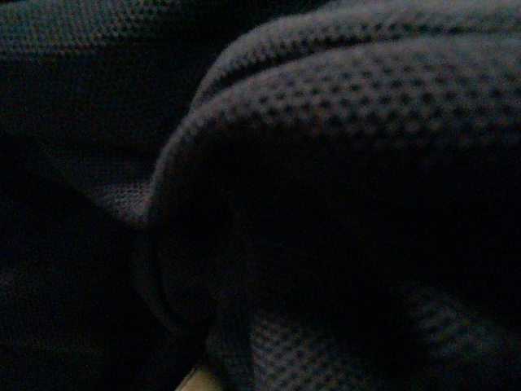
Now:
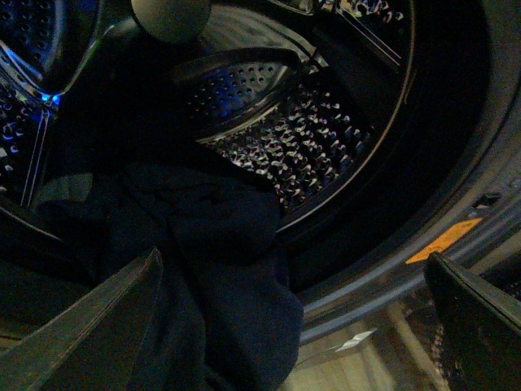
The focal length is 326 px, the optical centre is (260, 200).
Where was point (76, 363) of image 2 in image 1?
on the gripper
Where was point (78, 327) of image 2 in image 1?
on the gripper
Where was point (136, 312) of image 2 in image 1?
on the gripper
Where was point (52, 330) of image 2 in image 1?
on the gripper
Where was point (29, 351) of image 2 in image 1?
on the gripper
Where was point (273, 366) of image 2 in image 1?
out of view
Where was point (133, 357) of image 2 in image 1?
on the gripper
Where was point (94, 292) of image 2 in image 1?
on the gripper
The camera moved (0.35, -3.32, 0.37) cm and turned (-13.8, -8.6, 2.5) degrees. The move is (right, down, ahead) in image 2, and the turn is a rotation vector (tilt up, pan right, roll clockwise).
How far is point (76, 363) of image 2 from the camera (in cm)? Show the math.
In image 1: it moves with the camera, so can't triangulate
Estimated depth ≈ 6.3 cm
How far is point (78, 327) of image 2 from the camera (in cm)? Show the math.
In image 1: it moves with the camera, so can't triangulate
Estimated depth ≈ 6.7 cm
